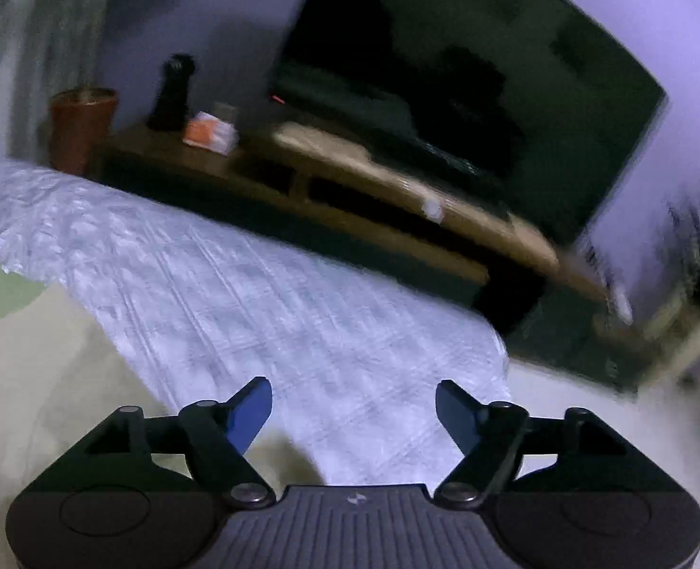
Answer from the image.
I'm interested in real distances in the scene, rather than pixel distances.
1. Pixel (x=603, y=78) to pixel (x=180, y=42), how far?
My estimate is 1335 mm.
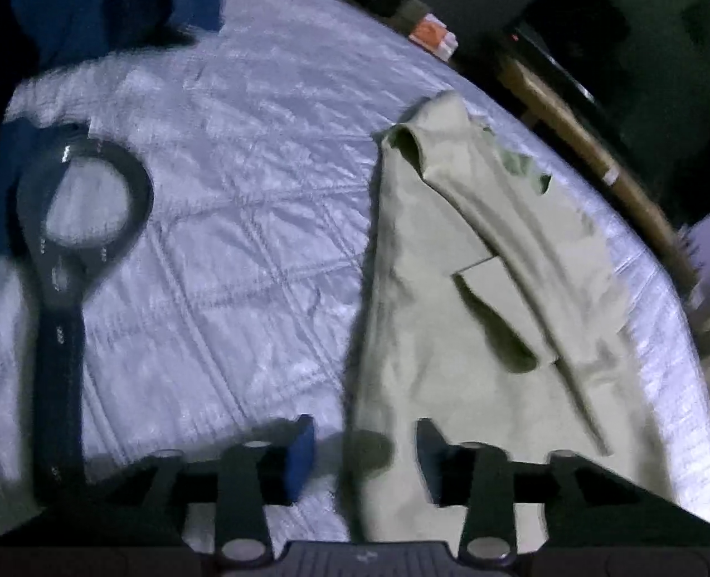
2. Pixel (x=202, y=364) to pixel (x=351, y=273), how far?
My estimate is 100 mm.
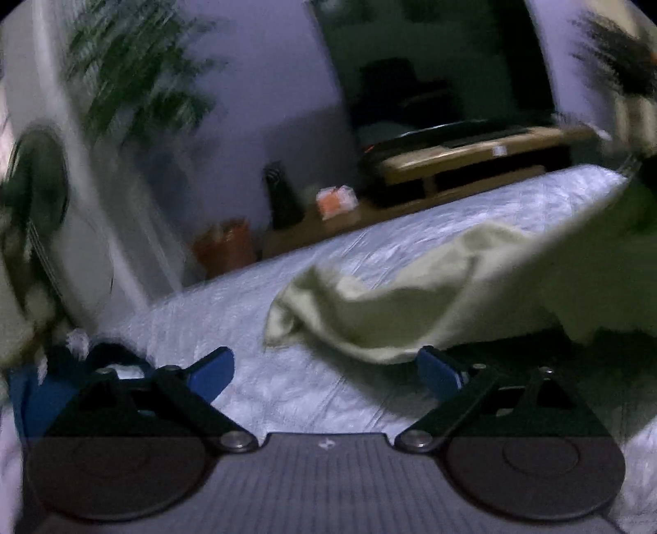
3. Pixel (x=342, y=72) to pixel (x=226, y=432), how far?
My estimate is 1228 mm.
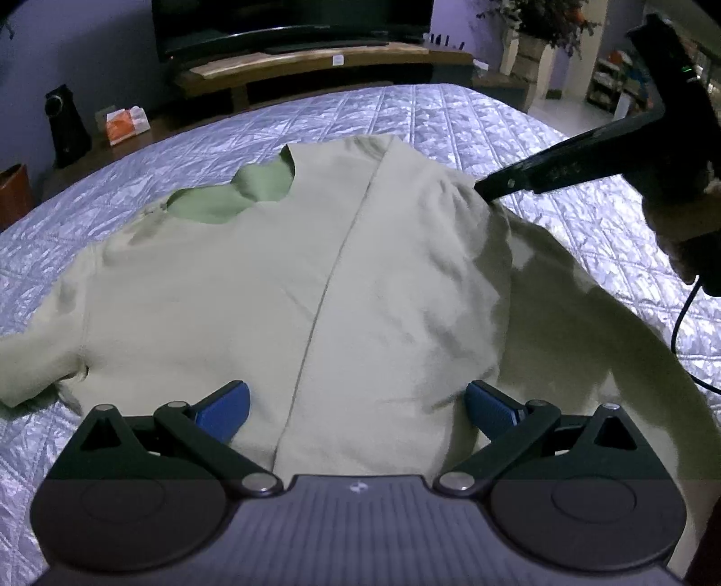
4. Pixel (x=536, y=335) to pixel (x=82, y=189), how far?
My estimate is 477 mm.
